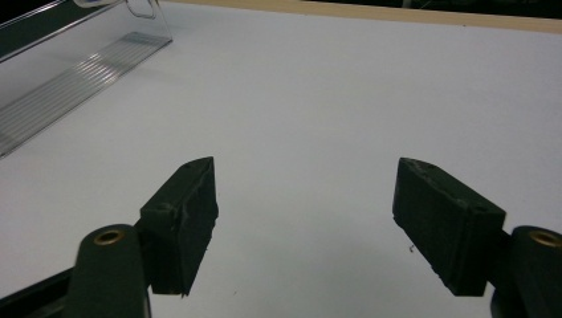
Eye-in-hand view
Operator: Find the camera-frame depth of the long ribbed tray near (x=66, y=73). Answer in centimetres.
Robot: Approximately 37.8 cm
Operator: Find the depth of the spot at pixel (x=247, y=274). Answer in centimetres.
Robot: Approximately 17.4 cm
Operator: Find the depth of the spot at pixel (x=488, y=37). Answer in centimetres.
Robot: Approximately 31.2 cm
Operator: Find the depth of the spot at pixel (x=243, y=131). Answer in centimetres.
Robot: Approximately 26.0 cm
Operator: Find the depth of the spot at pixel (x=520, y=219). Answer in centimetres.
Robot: Approximately 17.6 cm
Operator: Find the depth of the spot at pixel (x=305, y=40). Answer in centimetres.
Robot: Approximately 35.9 cm
